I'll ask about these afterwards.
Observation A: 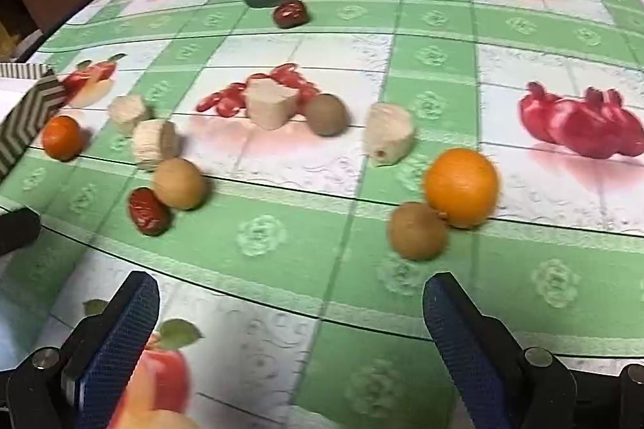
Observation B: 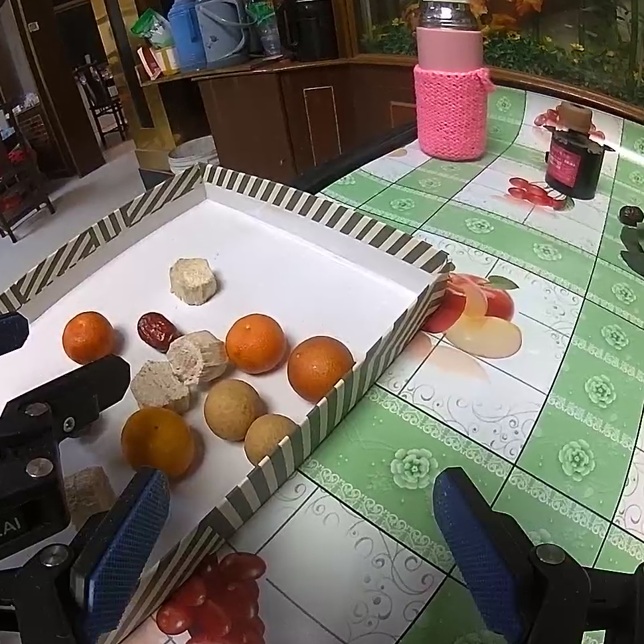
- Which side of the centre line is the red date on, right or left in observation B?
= left
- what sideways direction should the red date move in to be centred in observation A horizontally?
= right
